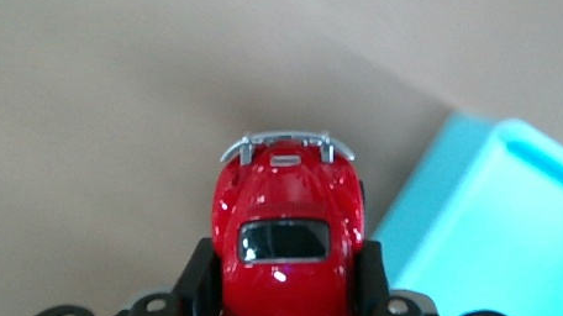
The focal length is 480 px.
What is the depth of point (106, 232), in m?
0.365
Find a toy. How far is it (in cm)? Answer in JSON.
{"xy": [288, 273], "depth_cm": 12.2}
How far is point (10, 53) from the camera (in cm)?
34.4
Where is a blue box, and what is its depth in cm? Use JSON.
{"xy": [545, 252], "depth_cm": 38.4}
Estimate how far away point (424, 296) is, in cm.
12.9
